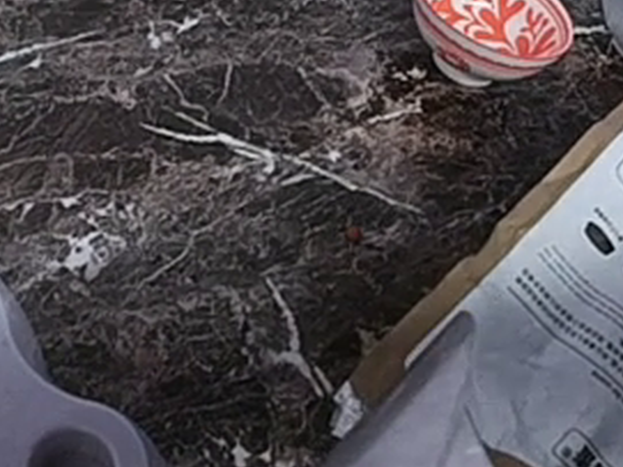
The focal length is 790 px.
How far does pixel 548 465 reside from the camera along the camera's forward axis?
296 millimetres

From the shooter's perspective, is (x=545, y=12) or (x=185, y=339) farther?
(x=545, y=12)

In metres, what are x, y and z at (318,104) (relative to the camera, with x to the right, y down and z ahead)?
(0.003, -0.081, 0.493)

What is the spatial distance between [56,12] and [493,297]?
0.344 metres

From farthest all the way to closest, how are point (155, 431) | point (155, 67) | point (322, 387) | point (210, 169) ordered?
point (155, 67) → point (210, 169) → point (322, 387) → point (155, 431)

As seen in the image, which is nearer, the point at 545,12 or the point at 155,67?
the point at 155,67

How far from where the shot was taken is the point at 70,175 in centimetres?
41.9

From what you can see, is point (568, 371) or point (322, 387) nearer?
point (568, 371)

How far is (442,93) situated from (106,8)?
23.4cm

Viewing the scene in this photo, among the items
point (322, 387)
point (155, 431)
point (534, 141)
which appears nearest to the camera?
point (155, 431)

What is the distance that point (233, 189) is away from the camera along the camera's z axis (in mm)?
436

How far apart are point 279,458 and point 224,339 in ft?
0.215

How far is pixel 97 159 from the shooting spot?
42.9cm

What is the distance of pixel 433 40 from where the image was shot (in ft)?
1.629

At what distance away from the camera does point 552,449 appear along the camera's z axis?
0.302 m

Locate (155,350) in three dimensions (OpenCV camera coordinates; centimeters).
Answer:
(-7.4, 5.4, 36.7)

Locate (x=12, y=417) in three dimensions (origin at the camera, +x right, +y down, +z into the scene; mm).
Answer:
(-115, 65, 280)

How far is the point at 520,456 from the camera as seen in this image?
11.63 inches

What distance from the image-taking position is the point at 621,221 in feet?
1.136

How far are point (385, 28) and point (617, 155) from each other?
0.815ft

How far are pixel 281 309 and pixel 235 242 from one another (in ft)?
0.148

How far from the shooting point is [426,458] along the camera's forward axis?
0.108 m

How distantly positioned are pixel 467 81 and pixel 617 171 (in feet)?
0.664
